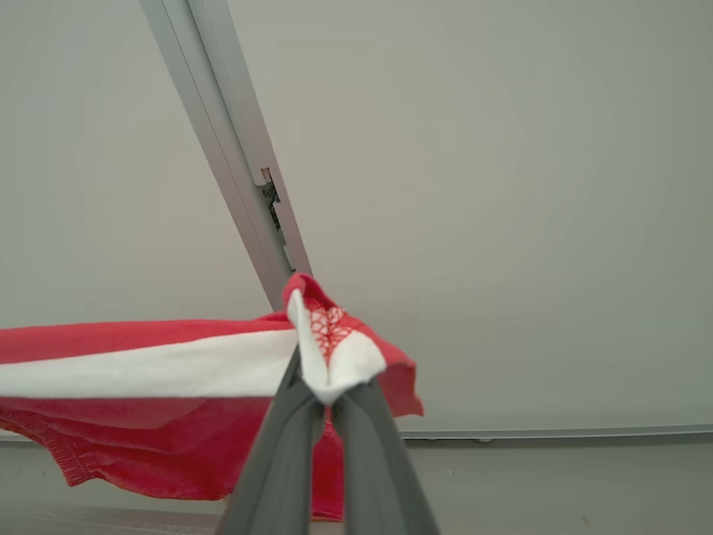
Now find how far the spot at x=244, y=143 is from the spot at x=698, y=218. Answer in cm.
=> 38.4cm
Now find how far the spot at x=171, y=230 is from the spot at x=606, y=233. Answer in cm.
=> 40.9cm
Now find how far the spot at x=249, y=231 is from the spot at x=19, y=206. Answer in cm.
=> 26.0cm
Estimate the distance between the camera and the spot at x=19, y=206. Answer in cm.
=> 36.1cm
Judging by depth only, is the spot at x=244, y=143 nearer to the viewer than the spot at x=249, y=231? Yes or no?
=> yes
Please tell me the depth of the spot at x=606, y=233 as seen from the camera. Answer in cm.
=> 33.5cm
More than 10cm between the camera and the spot at x=171, y=230? Yes or no?
=> yes
Compute the depth of the spot at x=405, y=172 in camera coordinates. Answer in cm.
=> 31.5cm
